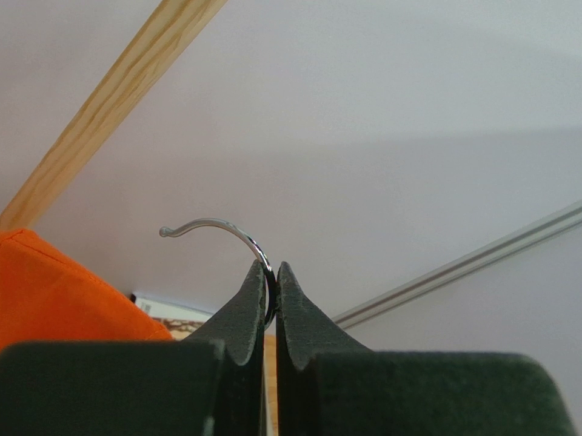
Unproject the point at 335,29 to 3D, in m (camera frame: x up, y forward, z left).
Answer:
(0.174, 0.365, -0.041)

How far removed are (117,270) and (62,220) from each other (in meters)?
0.138

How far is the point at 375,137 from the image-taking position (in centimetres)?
48.2

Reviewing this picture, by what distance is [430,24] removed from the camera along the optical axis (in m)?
0.382

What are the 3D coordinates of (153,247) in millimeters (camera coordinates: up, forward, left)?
(-45, 577, 205)

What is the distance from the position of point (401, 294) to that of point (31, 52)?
752mm

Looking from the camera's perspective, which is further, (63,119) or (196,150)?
(196,150)

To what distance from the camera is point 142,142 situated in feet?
1.384

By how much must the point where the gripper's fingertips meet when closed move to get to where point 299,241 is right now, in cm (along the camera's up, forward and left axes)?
(-1.8, 48.6, -1.9)

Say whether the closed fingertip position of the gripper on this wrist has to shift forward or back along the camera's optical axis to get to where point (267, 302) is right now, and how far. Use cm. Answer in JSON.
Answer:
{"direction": "back", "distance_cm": 4.2}

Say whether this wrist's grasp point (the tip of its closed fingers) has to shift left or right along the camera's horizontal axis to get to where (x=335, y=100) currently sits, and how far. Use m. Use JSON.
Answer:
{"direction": "right", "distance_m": 0.055}

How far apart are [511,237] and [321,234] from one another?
376 millimetres

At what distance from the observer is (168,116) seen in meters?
0.403

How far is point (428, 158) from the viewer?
0.530 metres

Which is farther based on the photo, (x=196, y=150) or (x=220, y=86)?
(x=196, y=150)

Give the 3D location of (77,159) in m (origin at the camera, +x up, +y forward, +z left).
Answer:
(0.044, 0.285, 0.159)

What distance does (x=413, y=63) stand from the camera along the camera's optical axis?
411 mm

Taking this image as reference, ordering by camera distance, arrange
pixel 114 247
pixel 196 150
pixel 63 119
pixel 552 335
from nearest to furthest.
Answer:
1. pixel 63 119
2. pixel 196 150
3. pixel 114 247
4. pixel 552 335

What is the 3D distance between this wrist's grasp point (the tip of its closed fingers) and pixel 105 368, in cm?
11.8

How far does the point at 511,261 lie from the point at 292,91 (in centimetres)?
57.1

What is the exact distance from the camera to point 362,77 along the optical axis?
41.2 cm

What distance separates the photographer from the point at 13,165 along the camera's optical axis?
1.353 feet

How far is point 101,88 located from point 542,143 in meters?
0.553

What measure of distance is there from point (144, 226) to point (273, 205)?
0.181m

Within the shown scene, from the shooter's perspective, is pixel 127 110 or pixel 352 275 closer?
pixel 127 110

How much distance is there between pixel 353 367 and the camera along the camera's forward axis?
3.3 centimetres

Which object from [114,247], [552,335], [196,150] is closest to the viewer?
[196,150]
